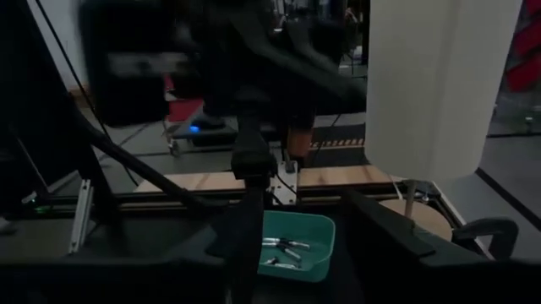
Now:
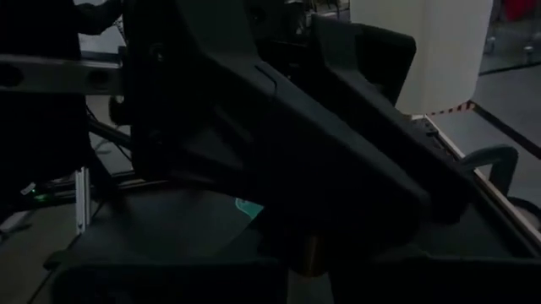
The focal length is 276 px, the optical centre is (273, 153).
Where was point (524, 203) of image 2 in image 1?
hidden
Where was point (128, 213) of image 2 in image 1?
[125, 237]
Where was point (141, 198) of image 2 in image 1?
[139, 223]
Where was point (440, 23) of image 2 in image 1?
[451, 101]
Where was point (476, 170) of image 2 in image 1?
[476, 238]
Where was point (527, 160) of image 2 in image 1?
[527, 230]
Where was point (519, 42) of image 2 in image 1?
[521, 112]
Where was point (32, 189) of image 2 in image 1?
[32, 199]
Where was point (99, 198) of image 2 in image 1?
[97, 217]
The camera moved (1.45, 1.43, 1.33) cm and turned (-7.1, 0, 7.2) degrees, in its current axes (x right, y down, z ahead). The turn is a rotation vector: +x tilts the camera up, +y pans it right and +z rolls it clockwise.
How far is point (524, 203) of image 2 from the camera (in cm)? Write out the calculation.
In image 1: hidden, so can't triangulate
Depth ≈ 133.7 cm
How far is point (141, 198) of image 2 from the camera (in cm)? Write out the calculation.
In image 1: (139, 223)
Lens distortion: small
With the camera's turn undone = (139, 223) rotated by (7.1, 0, -7.2) degrees = (150, 203)
Parallax in x = 150 - 141 = 9 px, too small to triangulate
Depth ≈ 60.9 cm
